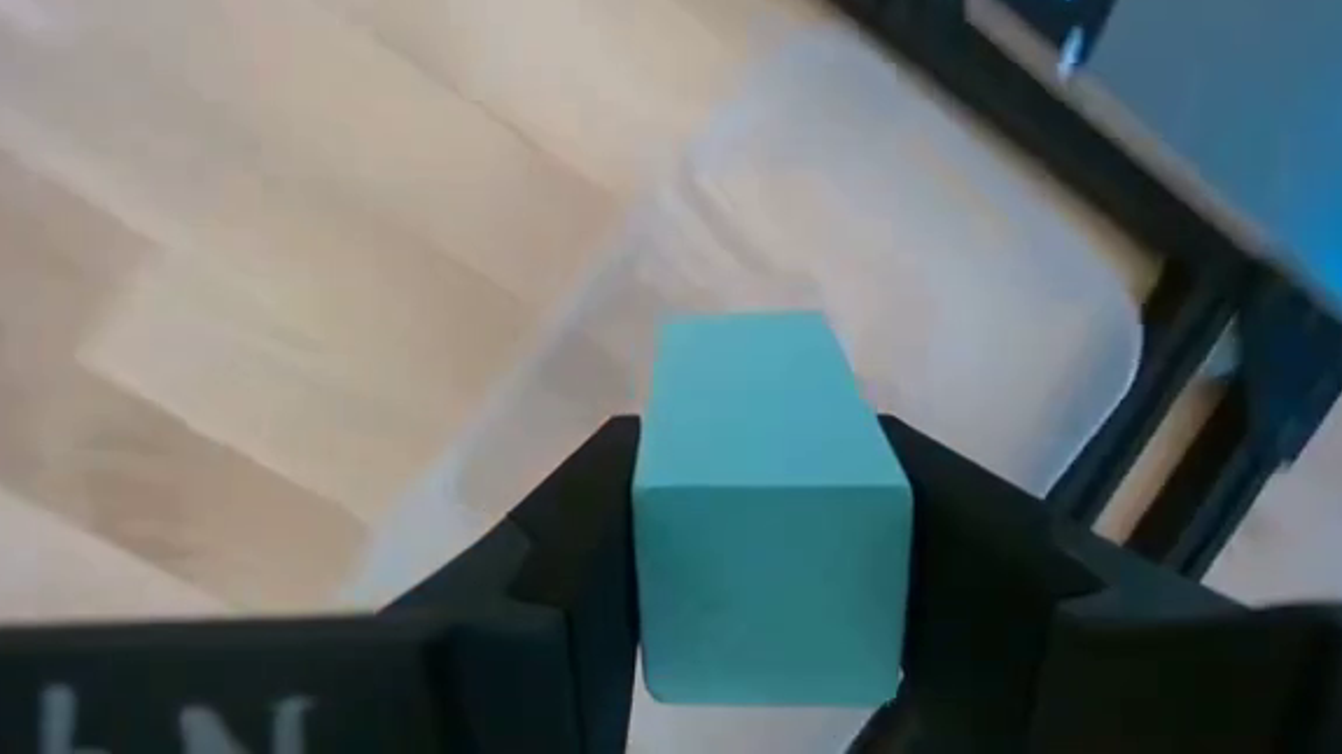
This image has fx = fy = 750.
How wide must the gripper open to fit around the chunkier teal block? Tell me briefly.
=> Something like 29 millimetres.
